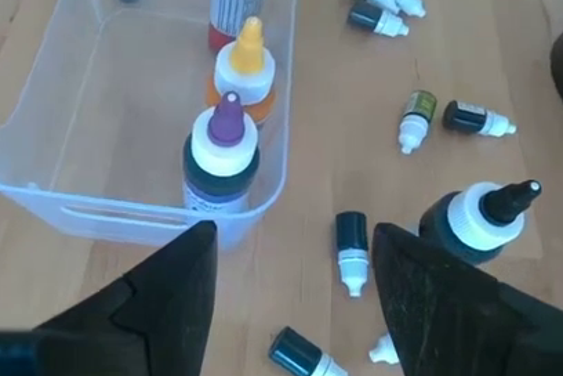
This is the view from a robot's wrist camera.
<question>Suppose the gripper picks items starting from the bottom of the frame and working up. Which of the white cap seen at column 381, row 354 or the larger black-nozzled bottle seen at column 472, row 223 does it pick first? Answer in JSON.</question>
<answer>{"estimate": "the white cap"}</answer>
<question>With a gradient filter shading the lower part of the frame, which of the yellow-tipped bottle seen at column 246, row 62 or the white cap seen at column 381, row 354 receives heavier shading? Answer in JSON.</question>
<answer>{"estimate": "the white cap"}</answer>
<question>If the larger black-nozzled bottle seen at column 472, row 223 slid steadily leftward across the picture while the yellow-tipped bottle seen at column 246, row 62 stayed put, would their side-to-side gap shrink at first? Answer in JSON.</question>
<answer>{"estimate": "yes"}</answer>
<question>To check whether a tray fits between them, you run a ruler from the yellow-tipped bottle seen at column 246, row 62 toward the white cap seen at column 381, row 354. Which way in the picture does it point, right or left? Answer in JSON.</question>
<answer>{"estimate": "right"}</answer>
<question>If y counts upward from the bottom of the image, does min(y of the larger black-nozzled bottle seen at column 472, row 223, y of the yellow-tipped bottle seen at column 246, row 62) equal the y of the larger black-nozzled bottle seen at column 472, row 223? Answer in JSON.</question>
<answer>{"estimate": "yes"}</answer>
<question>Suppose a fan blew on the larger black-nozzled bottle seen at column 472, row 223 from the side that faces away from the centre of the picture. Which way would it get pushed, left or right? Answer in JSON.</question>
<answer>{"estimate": "left"}</answer>
